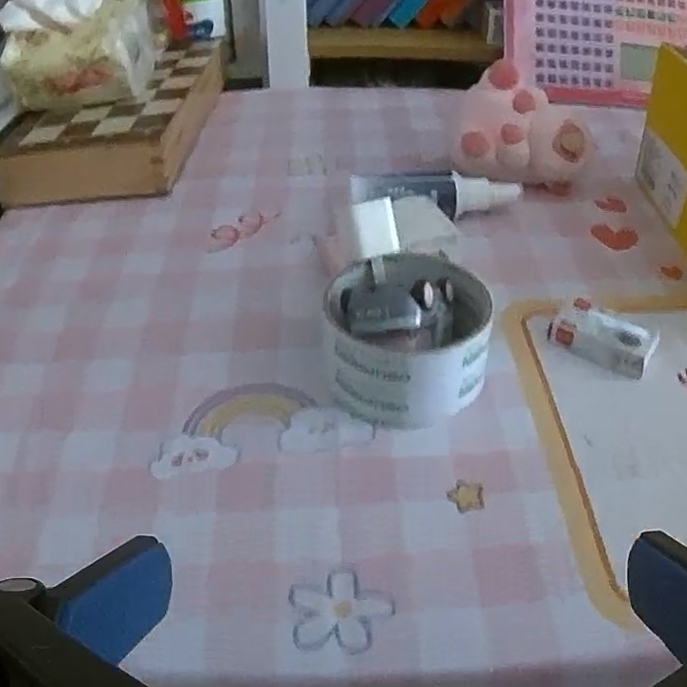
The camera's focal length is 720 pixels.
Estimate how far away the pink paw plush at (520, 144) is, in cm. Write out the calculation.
True span ≈ 9.7 cm
Endpoints: (463, 100), (569, 182)
Span in the image = √((569 - 463)² + (182 - 100)²) = 134 px
Depth = focal length × true span / span in the image = 720 × 9.7 / 134 = 52.1 cm
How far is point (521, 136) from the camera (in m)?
0.481
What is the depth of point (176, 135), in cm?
51.5
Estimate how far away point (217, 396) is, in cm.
34.6
